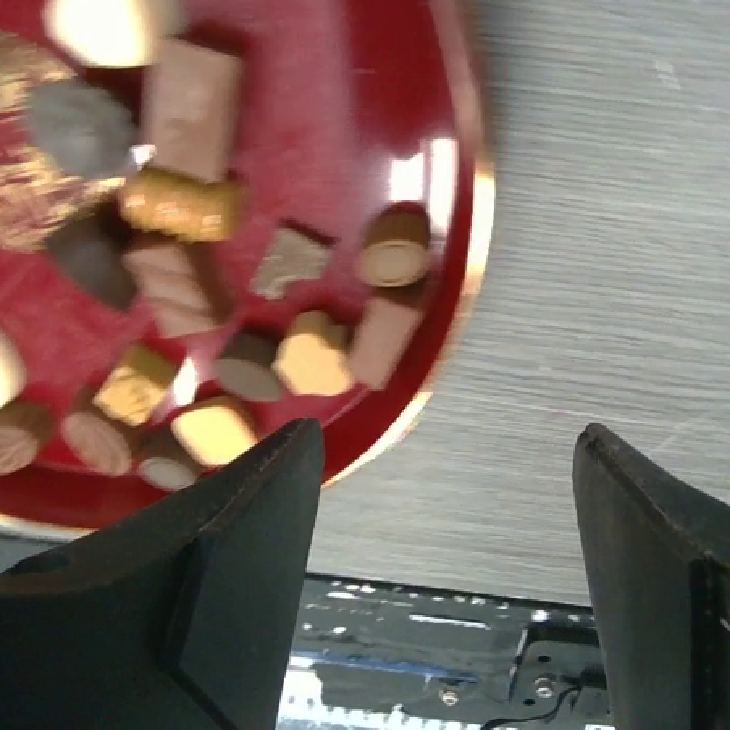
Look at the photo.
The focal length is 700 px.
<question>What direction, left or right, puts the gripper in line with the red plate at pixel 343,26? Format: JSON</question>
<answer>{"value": "left"}</answer>
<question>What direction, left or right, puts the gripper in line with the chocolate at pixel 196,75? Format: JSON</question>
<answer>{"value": "left"}</answer>
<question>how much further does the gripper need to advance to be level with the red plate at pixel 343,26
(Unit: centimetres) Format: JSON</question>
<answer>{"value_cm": 10.8}</answer>
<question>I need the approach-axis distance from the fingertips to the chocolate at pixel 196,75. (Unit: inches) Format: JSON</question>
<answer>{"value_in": 3.6}</answer>
